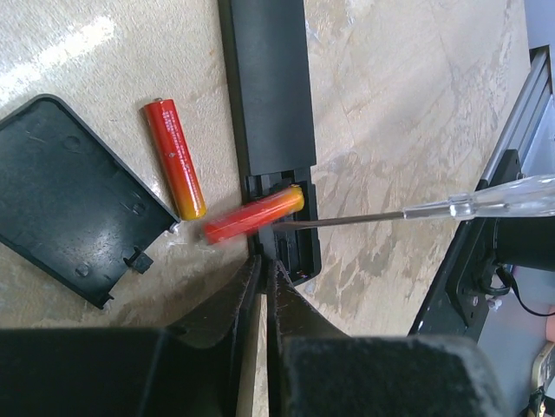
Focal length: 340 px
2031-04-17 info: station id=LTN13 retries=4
Prompt: Give me the range from the camera to the surface at (211, 317).
Response: 84 mm

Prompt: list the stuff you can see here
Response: two red and yellow batteries, a black device with an open compartment, a loose black cover, a clear-handled screwdriver, black gripper fingers and a marbled tabletop.

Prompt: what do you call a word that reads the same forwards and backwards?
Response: it's called a palindrome.

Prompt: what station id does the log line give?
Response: it's LTN13

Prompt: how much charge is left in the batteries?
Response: can't tell that from a photo.

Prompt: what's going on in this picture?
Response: a thin screwdriver with a clear handle is at the open battery compartment of a black device, with one red and yellow battery lying over it and another on the table nearby.

